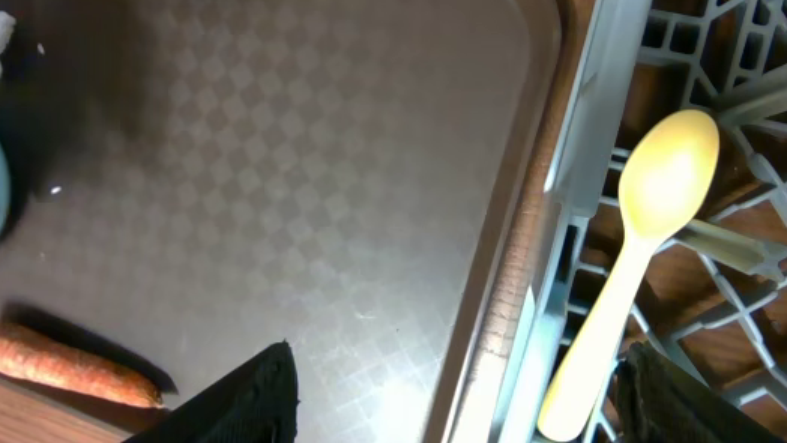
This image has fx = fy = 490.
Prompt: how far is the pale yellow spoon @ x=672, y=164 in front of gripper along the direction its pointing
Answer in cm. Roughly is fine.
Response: Approximately 10 centimeters

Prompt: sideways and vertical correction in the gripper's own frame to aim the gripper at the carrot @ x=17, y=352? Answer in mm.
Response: 247 millimeters left; 117 millimeters down

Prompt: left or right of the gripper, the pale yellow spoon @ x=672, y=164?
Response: Right

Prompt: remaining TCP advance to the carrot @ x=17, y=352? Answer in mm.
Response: Approximately 141 millimeters

